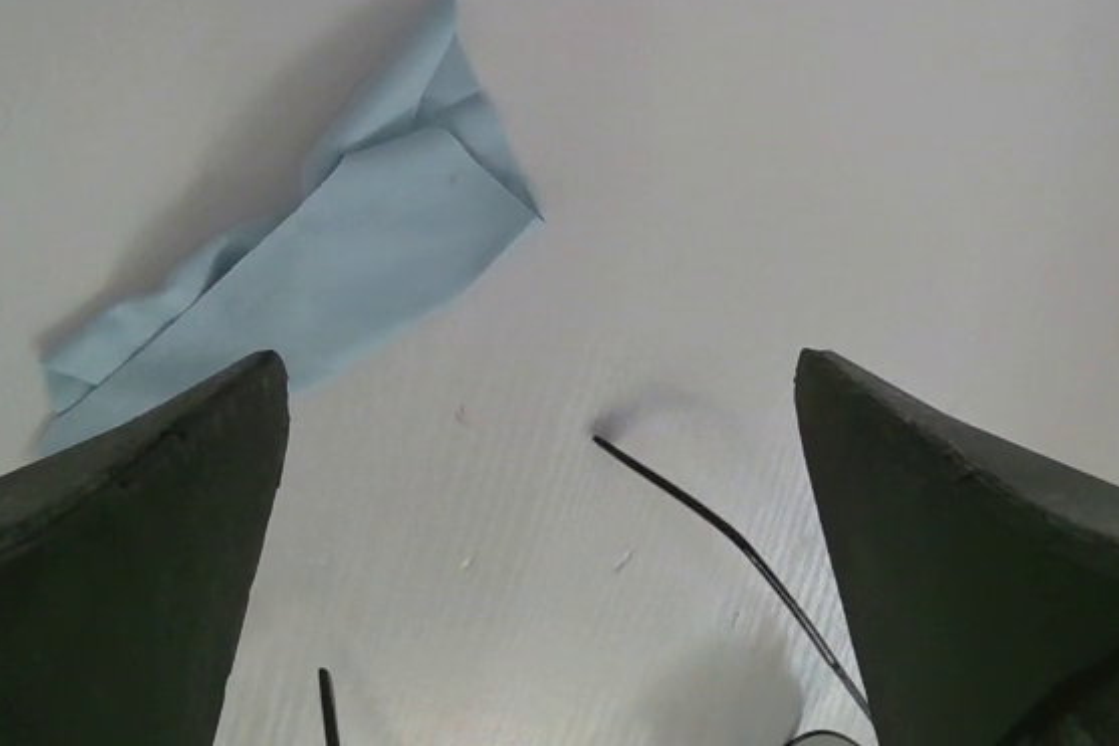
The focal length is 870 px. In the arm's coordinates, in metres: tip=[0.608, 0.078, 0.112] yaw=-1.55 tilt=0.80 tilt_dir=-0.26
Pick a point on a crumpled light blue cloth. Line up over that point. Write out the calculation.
Crumpled light blue cloth: pixel (338, 240)
Going straight down, the gripper lands at: (454, 297)
Offset right in the image ≈ -0.031 m
Offset up in the image ≈ 0.017 m
Image right, in the arm's axes = (cos(yaw), sin(yaw)) = (cos(-1.55), sin(-1.55)) = (0.021, -1.000)
Image up, in the arm's axes = (-sin(yaw), cos(yaw)) = (1.000, 0.021)
Move = offset right × image right + offset up × image up = -0.031 × (0.021, -1.000) + 0.017 × (1.000, 0.021) = (0.016, 0.031) m
Target = tip + move = (0.608, 0.078) + (0.016, 0.031) = (0.624, 0.109) m
Distance to move = √(0.016² + 0.031²) = 0.035 m
Lined up already (within 0.02 m)? 0.035 ≥ 0.02, so no
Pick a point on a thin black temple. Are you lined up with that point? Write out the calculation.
Thin black temple: pixel (732, 533)
Going straight down, the gripper lands at: (454, 297)
Offset right in the image ≈ 0.089 m
Offset up in the image ≈ -0.082 m
Image right, in the arm's axes = (cos(yaw), sin(yaw)) = (cos(-1.55), sin(-1.55)) = (0.021, -1.000)
Image up, in the arm's axes = (-sin(yaw), cos(yaw)) = (1.000, 0.021)
Move = offset right × image right + offset up × image up = 0.089 × (0.021, -1.000) + (-0.082) × (1.000, 0.021) = (-0.080, -0.091) m
Target = tip + move = (0.608, 0.078) + (-0.080, -0.091) = (0.528, -0.013) m
Distance to move = √((-0.080)² + (-0.091)²) = 0.121 m
Lined up (within 0.02 m)? 0.121 ≥ 0.02, so no
